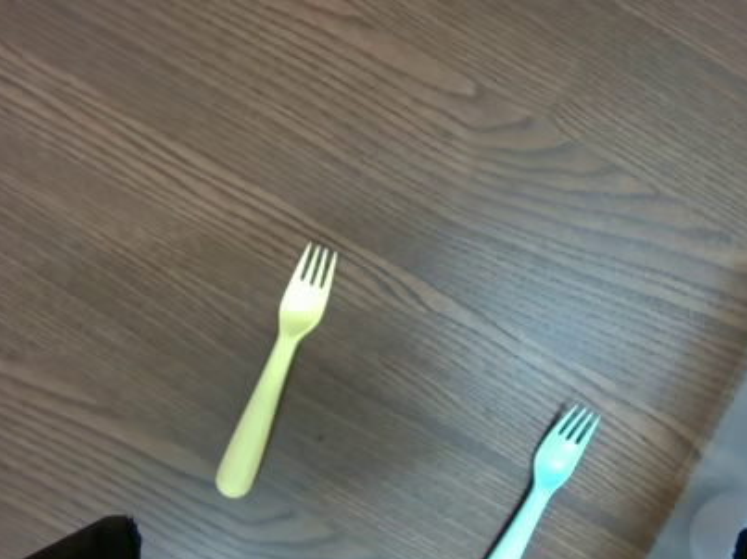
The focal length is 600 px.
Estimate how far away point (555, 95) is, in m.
0.373
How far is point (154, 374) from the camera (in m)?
0.364
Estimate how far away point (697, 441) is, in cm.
38.2
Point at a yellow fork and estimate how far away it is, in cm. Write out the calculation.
Location: (303, 302)
Endpoints: (230, 497), (324, 248)
Apparent span = sqrt((324 - 230)^2 + (497 - 248)^2) = 266 px
True span: about 16.1 cm
Distance from the camera = focal length * true span / apparent span = 600 * 16.1 / 266 = 36.3 cm
